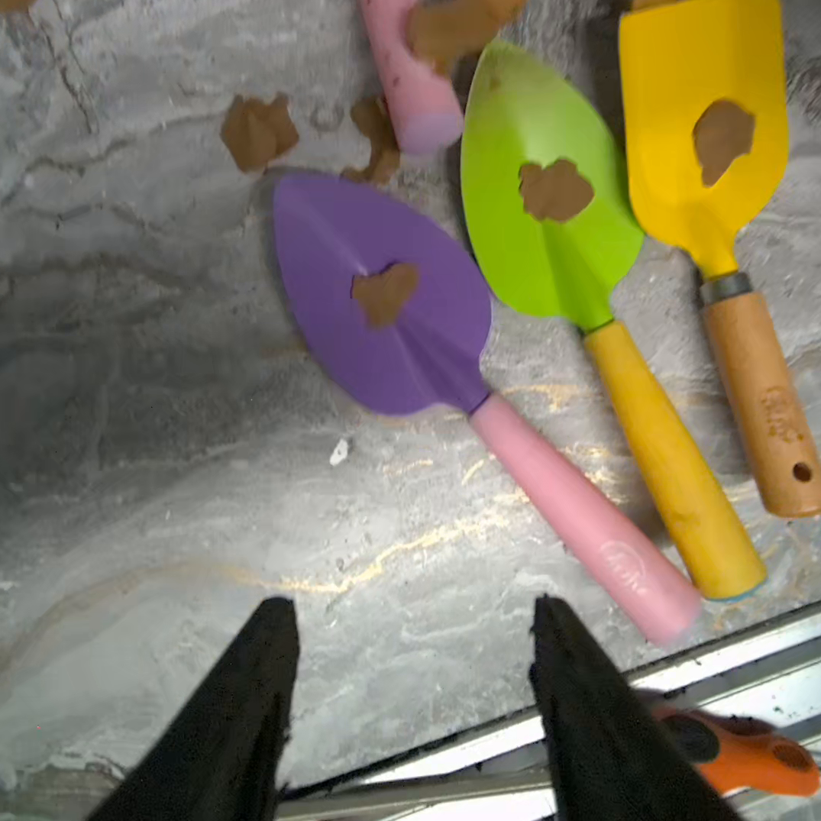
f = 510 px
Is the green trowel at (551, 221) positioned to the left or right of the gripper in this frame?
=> Right for the green trowel at (551, 221).
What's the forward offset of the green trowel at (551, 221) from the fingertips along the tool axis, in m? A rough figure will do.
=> 0.15 m forward.
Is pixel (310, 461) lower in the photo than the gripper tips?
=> No.
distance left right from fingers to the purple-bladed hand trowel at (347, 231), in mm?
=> My estimate is 29 mm to the left.
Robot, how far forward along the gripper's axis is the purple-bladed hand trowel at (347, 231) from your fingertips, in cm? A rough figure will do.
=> 14 cm more.
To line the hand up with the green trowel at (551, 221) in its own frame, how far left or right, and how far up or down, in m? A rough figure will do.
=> Move 0.05 m to the right and 0.03 m up.
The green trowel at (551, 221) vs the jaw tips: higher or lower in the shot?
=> The green trowel at (551, 221) is higher in the shot.
